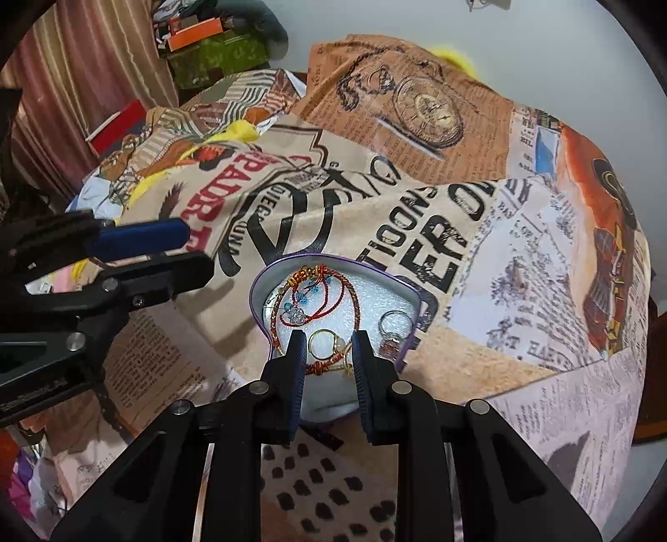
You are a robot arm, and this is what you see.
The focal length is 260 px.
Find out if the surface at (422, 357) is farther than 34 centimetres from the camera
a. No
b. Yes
a
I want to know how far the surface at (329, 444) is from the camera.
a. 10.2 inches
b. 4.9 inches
b
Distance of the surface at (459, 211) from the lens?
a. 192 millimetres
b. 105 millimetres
a
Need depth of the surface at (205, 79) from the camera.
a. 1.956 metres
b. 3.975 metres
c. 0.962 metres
c
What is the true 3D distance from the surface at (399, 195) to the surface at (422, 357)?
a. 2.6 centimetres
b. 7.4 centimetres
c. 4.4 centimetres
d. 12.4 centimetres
d
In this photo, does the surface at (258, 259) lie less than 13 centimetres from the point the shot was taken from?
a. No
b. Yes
a
